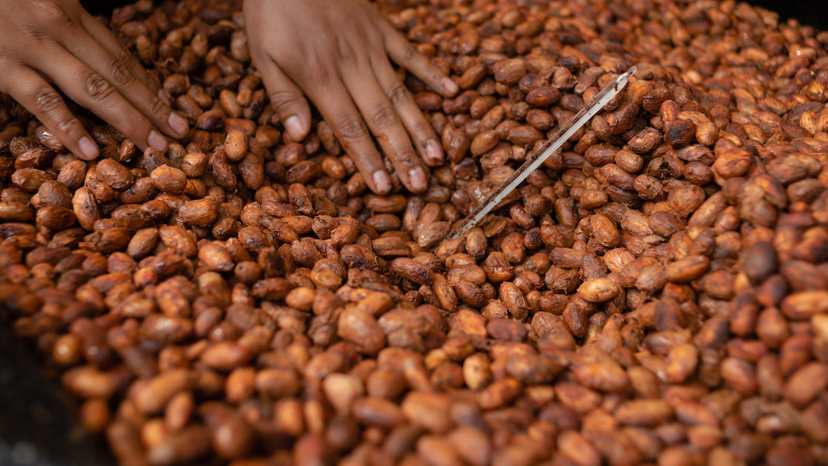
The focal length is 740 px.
viewer distance to the metal thermometer probe:
47.4 centimeters.
